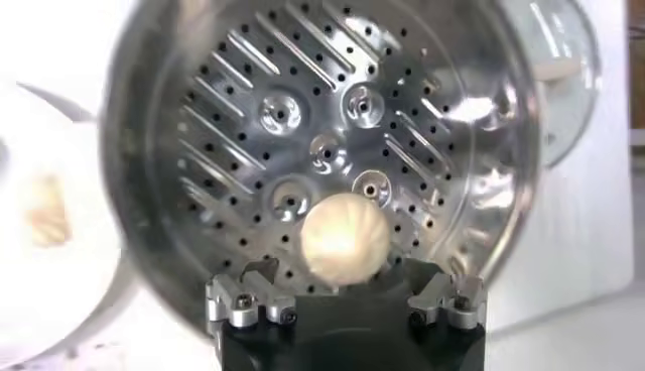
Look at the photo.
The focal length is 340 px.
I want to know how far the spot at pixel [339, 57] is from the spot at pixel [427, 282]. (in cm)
19.4 centimetres
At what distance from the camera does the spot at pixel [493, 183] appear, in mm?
283 millimetres
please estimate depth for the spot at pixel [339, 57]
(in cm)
27.9 centimetres
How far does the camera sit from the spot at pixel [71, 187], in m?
0.213 metres
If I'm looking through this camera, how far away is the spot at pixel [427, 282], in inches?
7.0 inches
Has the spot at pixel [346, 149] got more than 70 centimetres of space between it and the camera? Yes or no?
No
